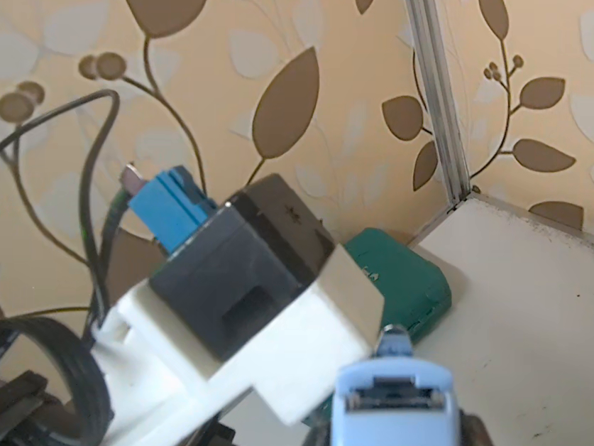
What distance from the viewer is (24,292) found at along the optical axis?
0.569m

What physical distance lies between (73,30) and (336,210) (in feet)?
1.314

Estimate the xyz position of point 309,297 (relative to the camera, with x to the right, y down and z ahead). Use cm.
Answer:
(0.4, 1.5, 11.0)

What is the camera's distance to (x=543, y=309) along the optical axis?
1.875 ft

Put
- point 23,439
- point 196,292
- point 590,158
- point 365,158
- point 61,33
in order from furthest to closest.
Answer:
1. point 365,158
2. point 590,158
3. point 61,33
4. point 23,439
5. point 196,292

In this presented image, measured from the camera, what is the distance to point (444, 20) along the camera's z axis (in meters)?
0.651

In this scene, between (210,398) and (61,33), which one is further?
(61,33)

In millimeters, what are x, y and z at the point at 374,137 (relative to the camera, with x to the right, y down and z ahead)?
(129, -128, 741)

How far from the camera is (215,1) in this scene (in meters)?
0.571

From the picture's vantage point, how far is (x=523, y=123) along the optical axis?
0.621 meters

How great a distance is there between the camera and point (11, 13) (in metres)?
0.485

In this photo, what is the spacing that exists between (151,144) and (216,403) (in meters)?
0.510

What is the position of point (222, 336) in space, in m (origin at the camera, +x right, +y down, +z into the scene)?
(-0.015, 0.023, 0.116)

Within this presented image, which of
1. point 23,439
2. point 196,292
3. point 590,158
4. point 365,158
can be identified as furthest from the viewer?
point 365,158

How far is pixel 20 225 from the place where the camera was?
548mm

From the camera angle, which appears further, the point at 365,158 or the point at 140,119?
the point at 365,158

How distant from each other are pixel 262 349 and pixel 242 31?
546mm

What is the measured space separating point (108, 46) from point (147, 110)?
7.3 cm

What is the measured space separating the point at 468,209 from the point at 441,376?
75.6 centimetres

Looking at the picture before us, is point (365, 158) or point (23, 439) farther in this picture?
point (365, 158)

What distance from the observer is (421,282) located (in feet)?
2.052

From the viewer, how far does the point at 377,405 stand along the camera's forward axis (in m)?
0.078

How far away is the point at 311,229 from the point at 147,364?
0.161 feet
